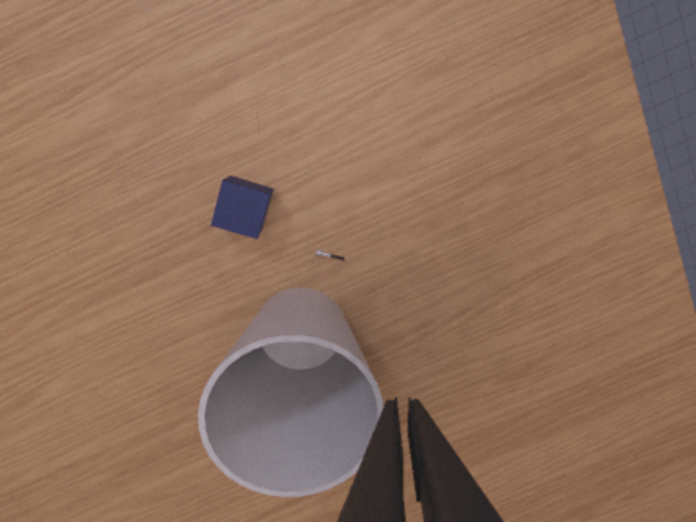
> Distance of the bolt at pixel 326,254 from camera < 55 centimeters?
Yep
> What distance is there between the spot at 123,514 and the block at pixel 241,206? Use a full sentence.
The 3D distance between the spot at 123,514 and the block at pixel 241,206 comes to 26.3 centimeters.
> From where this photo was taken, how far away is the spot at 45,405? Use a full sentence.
The distance between the lens and the spot at 45,405 is 36.1 centimeters.
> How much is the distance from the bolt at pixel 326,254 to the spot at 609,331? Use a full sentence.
Measured point to point, the bolt at pixel 326,254 and the spot at 609,331 are 22.2 centimeters apart.
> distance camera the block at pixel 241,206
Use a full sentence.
In camera coordinates, the block at pixel 241,206 has a depth of 30.2 centimeters.
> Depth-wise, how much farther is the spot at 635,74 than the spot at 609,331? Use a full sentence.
The spot at 635,74 sits deeper in the scene than the spot at 609,331, by 62.9 centimeters.
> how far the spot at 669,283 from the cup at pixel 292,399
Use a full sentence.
The spot at 669,283 and the cup at pixel 292,399 are 28.7 centimeters apart.
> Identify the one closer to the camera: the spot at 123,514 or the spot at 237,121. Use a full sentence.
Of the two, the spot at 123,514 and the spot at 237,121, the one nearest the camera is the spot at 237,121.
